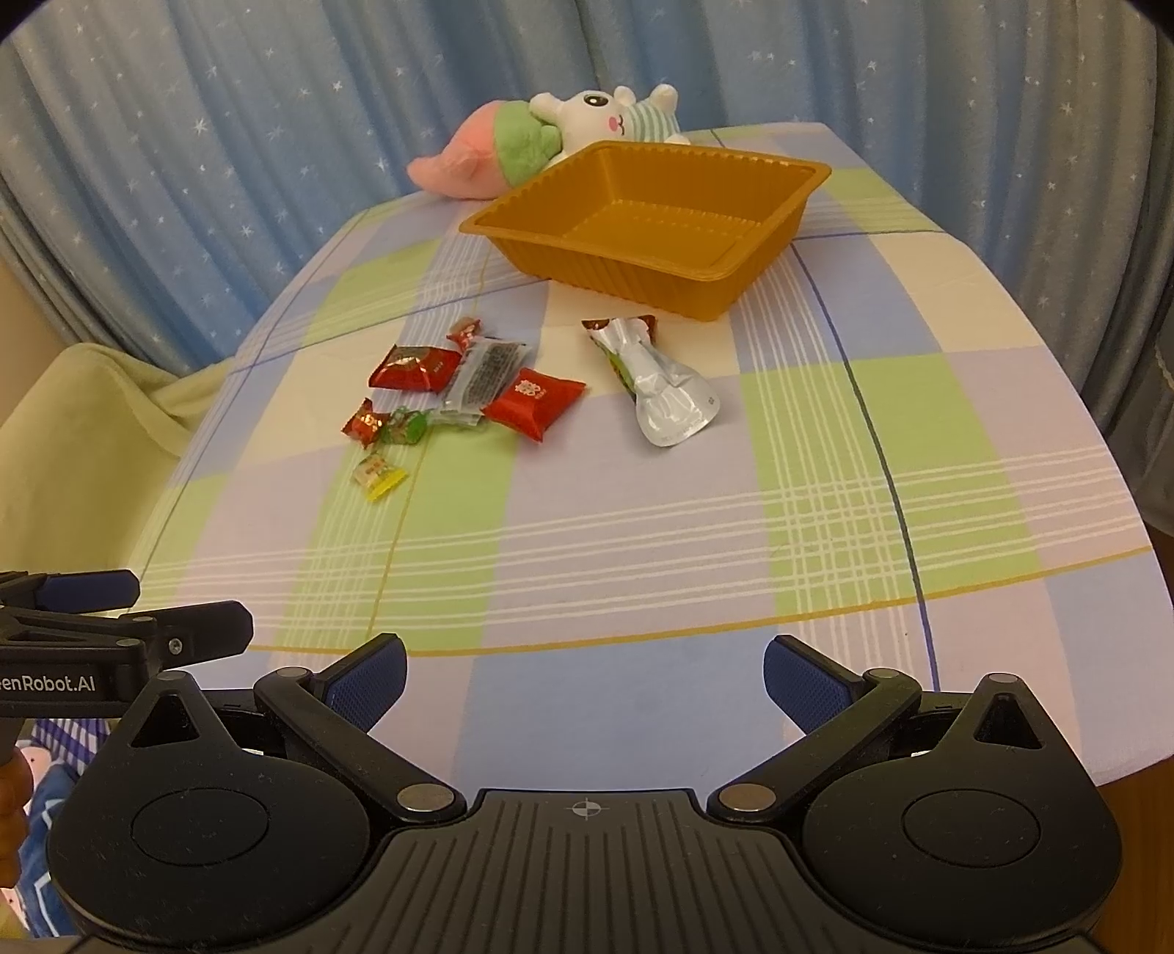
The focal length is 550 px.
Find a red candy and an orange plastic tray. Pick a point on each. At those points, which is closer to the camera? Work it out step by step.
Red candy: pixel (536, 398), depth ≈ 33.9 cm
Orange plastic tray: pixel (666, 227), depth ≈ 48.4 cm
Compare the depths: 33.9 < 48.4
Closer to the camera: red candy
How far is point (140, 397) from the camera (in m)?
1.041
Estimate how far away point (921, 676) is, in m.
0.204
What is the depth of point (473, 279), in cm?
51.6
